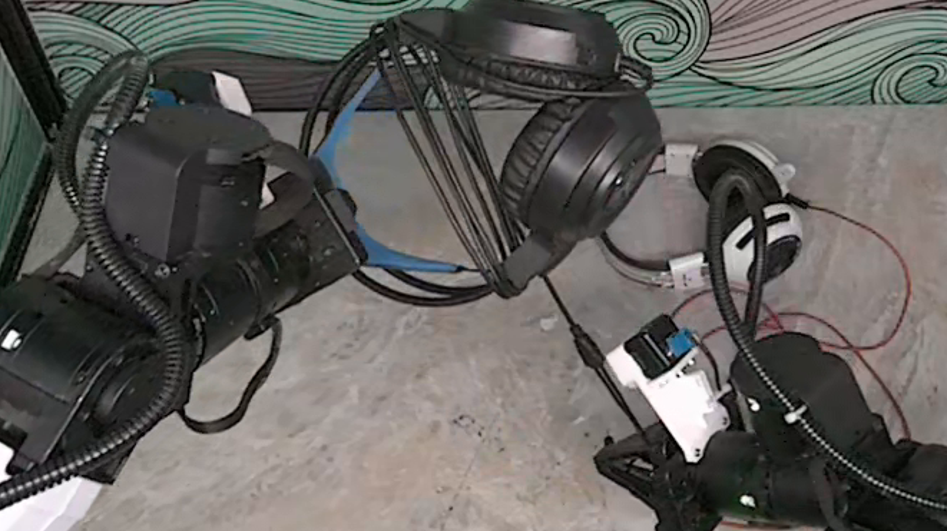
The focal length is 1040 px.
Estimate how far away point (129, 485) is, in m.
0.941
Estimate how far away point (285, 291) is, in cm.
56.0
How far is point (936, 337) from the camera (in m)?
1.052
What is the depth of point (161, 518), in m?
0.923
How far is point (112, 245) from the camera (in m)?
0.463
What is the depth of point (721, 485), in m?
0.683
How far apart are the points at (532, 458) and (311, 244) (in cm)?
45.3
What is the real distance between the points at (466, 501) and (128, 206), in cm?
56.4
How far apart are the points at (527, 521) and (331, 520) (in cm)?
17.4
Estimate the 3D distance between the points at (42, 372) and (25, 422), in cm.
2.0
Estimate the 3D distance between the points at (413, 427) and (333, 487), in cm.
9.2
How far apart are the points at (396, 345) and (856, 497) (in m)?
0.534
